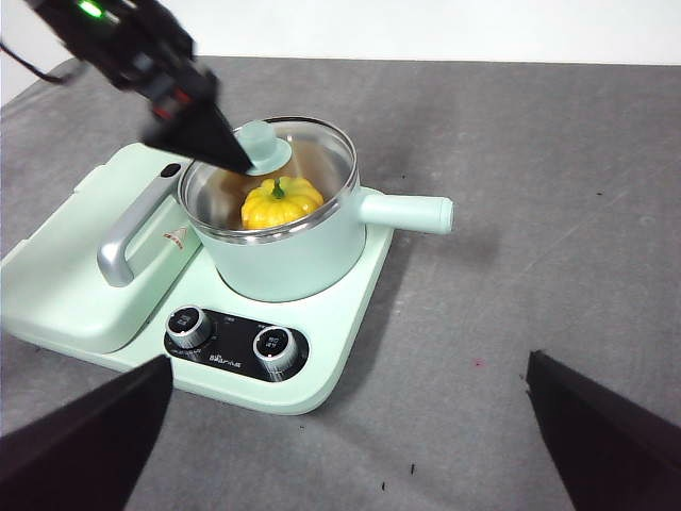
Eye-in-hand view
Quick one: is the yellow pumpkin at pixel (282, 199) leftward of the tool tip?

yes

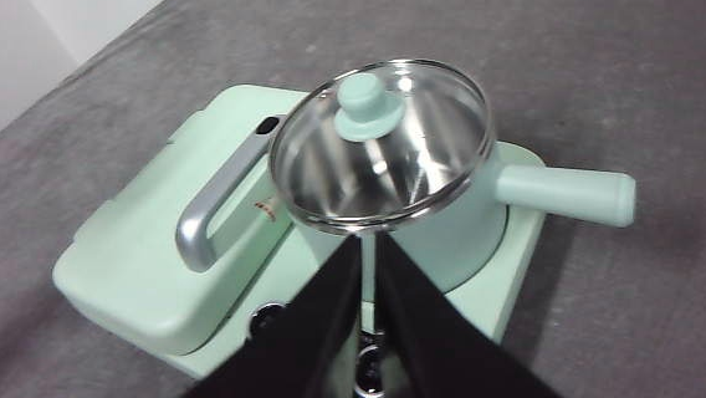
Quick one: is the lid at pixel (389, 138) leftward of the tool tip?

no

